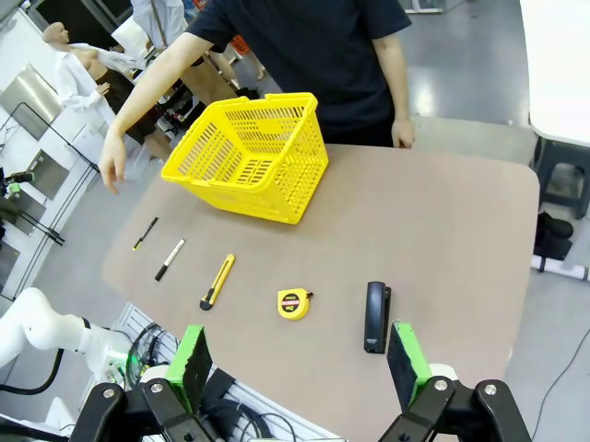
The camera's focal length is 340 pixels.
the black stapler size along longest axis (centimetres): 12
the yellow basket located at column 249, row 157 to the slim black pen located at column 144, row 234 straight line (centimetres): 43
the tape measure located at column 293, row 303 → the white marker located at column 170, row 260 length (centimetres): 43
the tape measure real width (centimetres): 6
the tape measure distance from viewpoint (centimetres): 62
